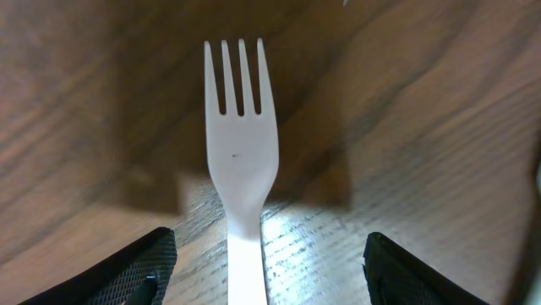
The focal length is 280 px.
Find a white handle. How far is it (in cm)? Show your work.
Position in the image: (247, 292)
Edges: (228, 261), (261, 260)
Span in pixels = sqrt((261 - 228)^2 + (261 - 260)^2) = 33 px
True span: about 1.3 cm
Distance = focal length * true span / span in pixels = 280 * 1.3 / 33 = 11.0 cm
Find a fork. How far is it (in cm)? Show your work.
Position in the image: (241, 135)
Edges: (210, 174), (276, 170)
Span in pixels = sqrt((276 - 210)^2 + (174 - 170)^2) = 66 px
True span: about 2.4 cm
Distance = focal length * true span / span in pixels = 280 * 2.4 / 66 = 10.2 cm
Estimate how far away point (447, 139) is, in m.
0.099
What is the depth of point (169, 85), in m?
0.096
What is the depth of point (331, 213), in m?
0.107
